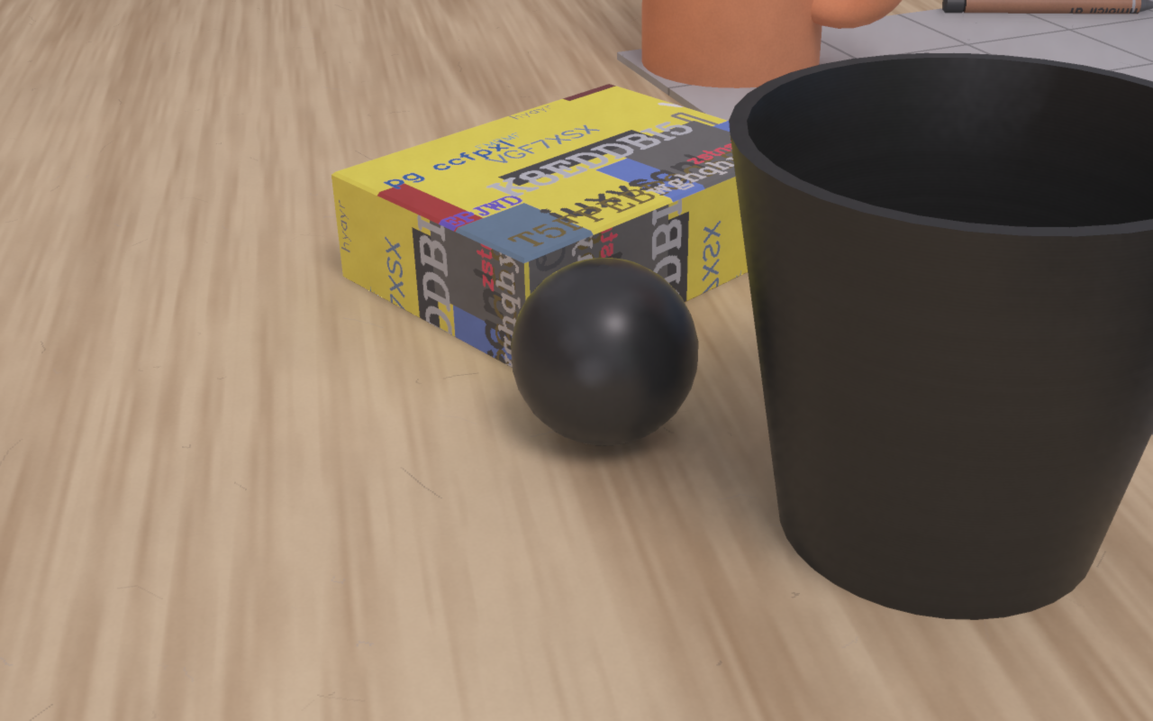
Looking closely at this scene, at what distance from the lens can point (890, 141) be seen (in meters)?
0.255

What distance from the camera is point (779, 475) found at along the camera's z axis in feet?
0.796

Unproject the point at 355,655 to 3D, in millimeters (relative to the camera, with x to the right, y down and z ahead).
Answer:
(-37, 50, 225)

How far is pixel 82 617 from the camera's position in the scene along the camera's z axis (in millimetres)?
235

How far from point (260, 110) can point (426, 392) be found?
209mm

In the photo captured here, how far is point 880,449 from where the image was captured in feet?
0.697

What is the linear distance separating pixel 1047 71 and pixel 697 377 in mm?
100

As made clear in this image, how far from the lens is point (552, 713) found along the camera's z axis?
0.697 feet

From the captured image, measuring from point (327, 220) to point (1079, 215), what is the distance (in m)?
0.214

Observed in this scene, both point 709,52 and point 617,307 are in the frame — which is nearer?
point 617,307

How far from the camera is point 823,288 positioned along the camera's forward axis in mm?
202

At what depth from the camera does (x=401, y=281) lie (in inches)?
12.97

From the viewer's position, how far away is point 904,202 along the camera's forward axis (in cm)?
26.0

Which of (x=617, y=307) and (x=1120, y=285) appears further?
(x=617, y=307)

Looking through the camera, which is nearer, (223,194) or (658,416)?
(658,416)

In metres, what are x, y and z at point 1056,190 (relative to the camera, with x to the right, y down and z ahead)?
(0.090, -0.032, 0.251)

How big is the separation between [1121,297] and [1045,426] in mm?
24
